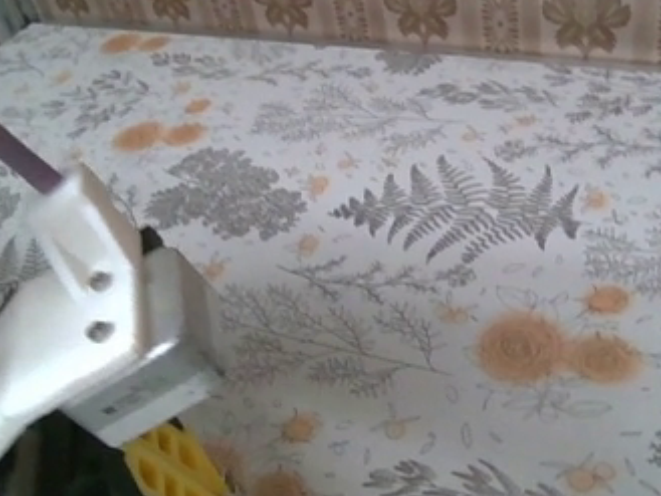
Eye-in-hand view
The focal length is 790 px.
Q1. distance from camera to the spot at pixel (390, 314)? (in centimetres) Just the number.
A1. 44

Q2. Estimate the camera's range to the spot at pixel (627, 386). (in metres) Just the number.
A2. 0.38

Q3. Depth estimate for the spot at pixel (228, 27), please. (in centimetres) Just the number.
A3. 78

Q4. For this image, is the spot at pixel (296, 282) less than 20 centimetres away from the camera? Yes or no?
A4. No.

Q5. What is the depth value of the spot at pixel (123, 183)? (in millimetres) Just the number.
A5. 592

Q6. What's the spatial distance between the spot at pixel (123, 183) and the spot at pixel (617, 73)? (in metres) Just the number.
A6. 0.38

